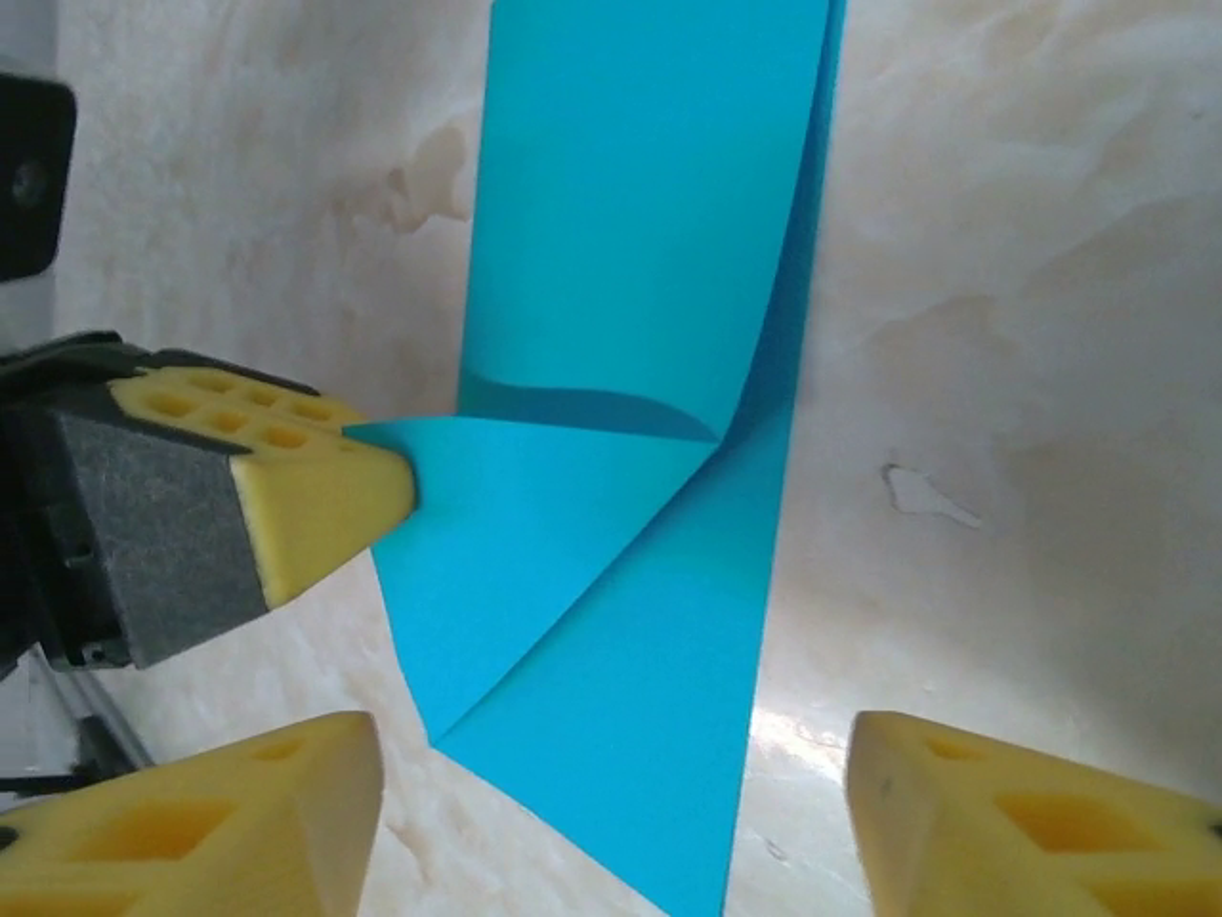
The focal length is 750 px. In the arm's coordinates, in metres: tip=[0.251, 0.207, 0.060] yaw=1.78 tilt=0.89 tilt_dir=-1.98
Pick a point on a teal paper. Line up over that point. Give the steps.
Teal paper: pixel (575, 574)
Going straight down, the gripper lands at: (821, 674)
Error right in the image ≈ -0.055 m
Error up in the image ≈ 0.013 m
Image right, in the arm's axes = (cos(yaw), sin(yaw)) = (cos(1.78), sin(1.78)) = (-0.208, 0.978)
Image up, in the arm's axes = (-sin(yaw), cos(yaw)) = (-0.978, -0.208)
Move = error right · image right + error up · image up = -0.055 · (-0.208, 0.978) + 0.013 · (-0.978, -0.208) = (-0.001, -0.056) m
New position = tip + move = (0.251, 0.207) + (-0.001, -0.056) = (0.250, 0.151) m
Distance to move = √((-0.001)² + (-0.056)²) = 0.056 m
Lined up already (within 0.02 m)? 0.056 ≥ 0.02, so no
